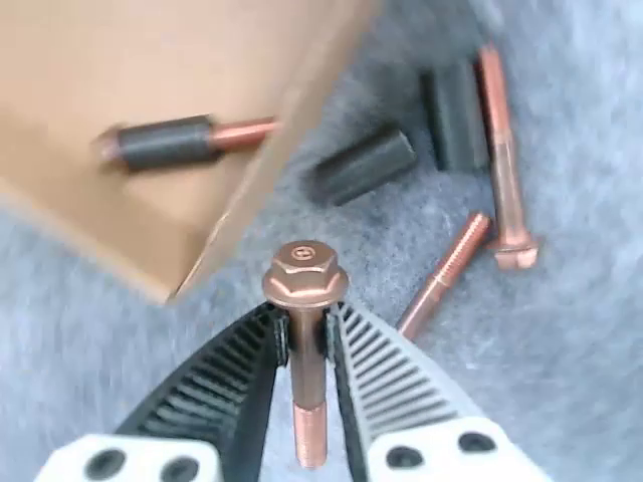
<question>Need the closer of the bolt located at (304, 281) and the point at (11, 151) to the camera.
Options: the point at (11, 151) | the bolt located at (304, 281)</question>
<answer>the bolt located at (304, 281)</answer>
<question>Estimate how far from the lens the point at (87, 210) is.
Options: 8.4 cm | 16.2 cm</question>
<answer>16.2 cm</answer>
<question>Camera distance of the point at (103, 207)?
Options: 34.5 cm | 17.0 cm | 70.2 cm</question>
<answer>17.0 cm</answer>
